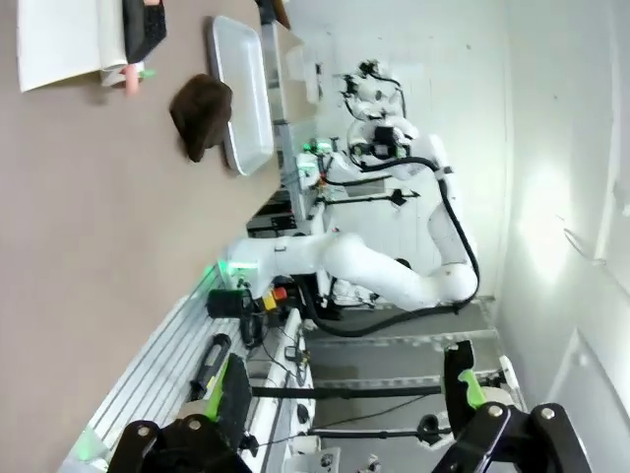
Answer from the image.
**Question:** Straight-line distance, the spot at x=502, y=156 to the spot at x=342, y=264 (feet)? Leave out the unit.
**Answer:** 10.4

**Question:** Between the spot at x=114, y=90 and the spot at x=342, y=264, which is nearer the lens?
**Answer:** spot at x=114, y=90

**Question:** Determine the distance from the spot at x=472, y=151 to the spot at x=114, y=90. In feet, please. Leave out the unit.
**Answer:** 11.6

**Question:** Is the spot at x=376, y=15 more distant from the camera than 20 ft? Reply YES or NO.
**Answer:** NO.

**Question:** Checking: how far is the spot at x=321, y=109 from my camera right now (feet)? Leave out the unit.
**Answer:** 11.1

